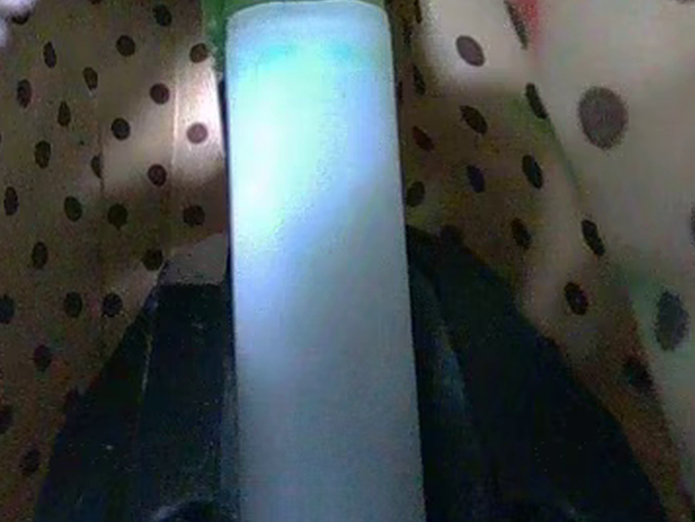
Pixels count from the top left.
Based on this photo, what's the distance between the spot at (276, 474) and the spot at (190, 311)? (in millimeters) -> That's roughly 17 mm.
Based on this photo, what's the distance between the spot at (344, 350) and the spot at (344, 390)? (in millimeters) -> That's roughly 3 mm.
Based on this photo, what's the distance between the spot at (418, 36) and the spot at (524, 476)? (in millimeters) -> That's roughly 60 mm.
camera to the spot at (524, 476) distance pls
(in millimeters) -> 62 mm, roughly.
